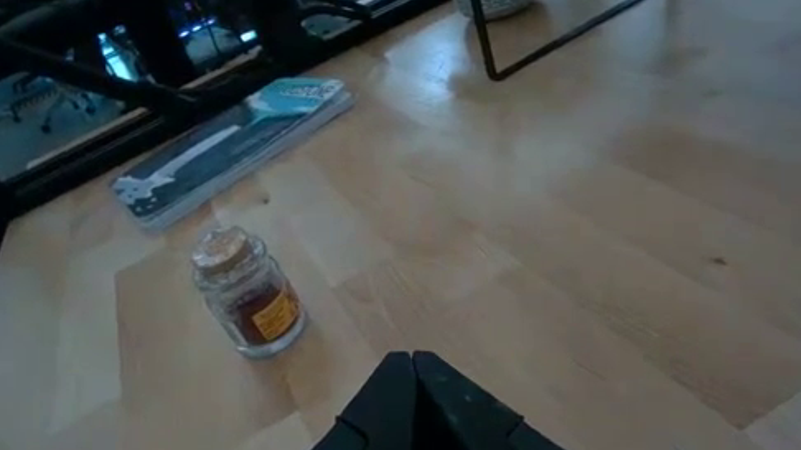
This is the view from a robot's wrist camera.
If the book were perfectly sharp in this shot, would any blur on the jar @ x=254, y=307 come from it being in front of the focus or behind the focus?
in front of the focus
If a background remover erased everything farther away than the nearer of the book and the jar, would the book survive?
no
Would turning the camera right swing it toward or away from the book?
away from
